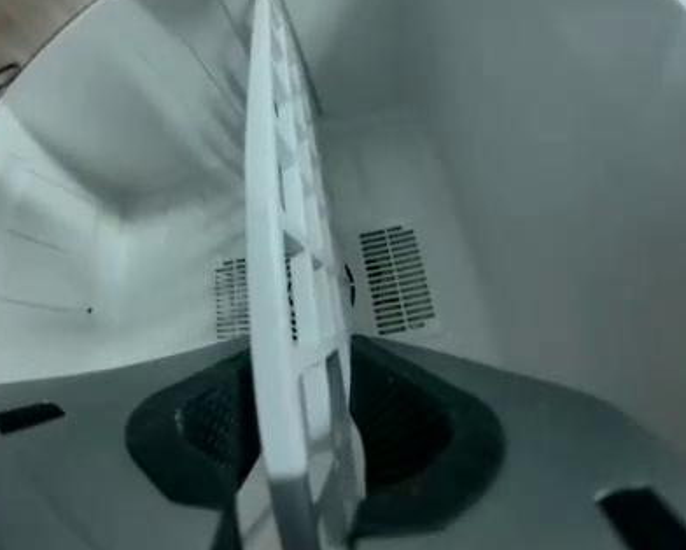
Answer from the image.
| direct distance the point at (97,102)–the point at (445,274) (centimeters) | 32.5 |
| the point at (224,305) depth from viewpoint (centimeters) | 23.7 |
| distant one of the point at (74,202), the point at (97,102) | point at (74,202) |
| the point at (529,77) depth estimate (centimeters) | 8.3 |
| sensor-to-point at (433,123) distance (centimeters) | 20.5 |
